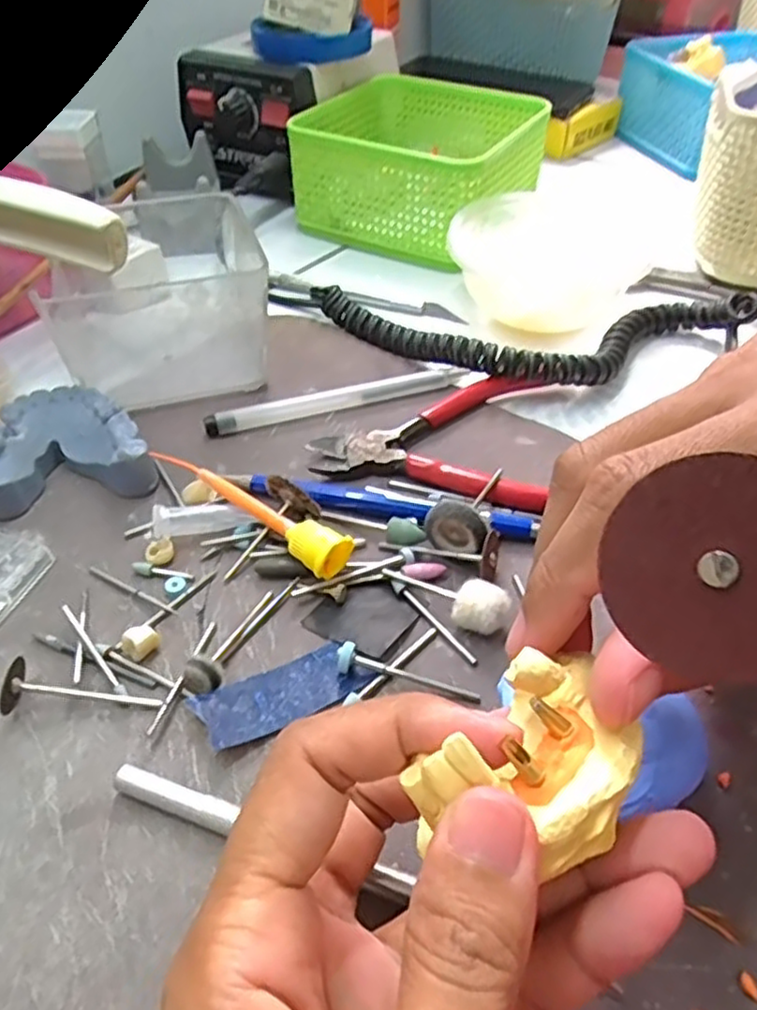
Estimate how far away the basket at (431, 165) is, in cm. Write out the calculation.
Edges: (289, 152), (544, 152)
Real size across the line of sight ≈ 16.7 cm
Size in pixels = 544 − 289 = 255 px
Focal length ≈ 700 px
Distance from the camera = focal length × real size / size in pixels = 700 × 16.7 / 255 = 45.8 cm
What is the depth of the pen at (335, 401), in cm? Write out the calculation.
Edges: (204, 429), (467, 373)
Real size across the line of sight ≈ 12.4 cm
Size in pixels = √((467 − 204)² + (429 − 373)²) = 269 px
Distance from the camera = focal length × real size / size in pixels = 700 × 12.4 / 269 = 32.3 cm
